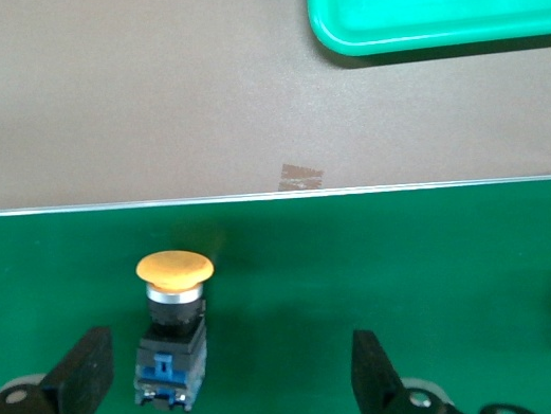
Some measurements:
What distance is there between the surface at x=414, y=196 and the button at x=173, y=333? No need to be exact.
14 cm.
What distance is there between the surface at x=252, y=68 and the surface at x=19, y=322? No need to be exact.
22 cm.
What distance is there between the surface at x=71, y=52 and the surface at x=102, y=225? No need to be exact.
15 cm.
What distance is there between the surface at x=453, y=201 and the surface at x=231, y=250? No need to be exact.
12 cm.
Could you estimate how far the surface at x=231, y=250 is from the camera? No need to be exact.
23 cm.
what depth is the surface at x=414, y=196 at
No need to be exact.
22 cm.
